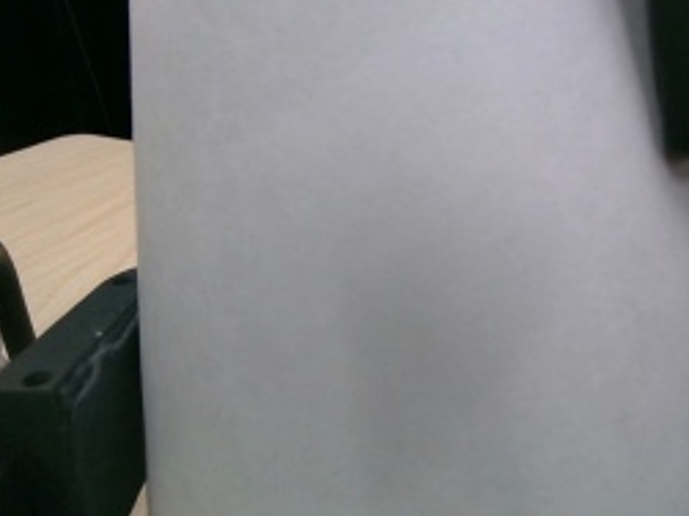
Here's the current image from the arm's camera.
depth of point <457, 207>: 1.9 inches
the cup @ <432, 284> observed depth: 1.9 inches
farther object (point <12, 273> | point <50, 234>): Point <50, 234>
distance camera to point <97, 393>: 2.5 inches
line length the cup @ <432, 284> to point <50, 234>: 16.4 inches
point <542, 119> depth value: 1.8 inches
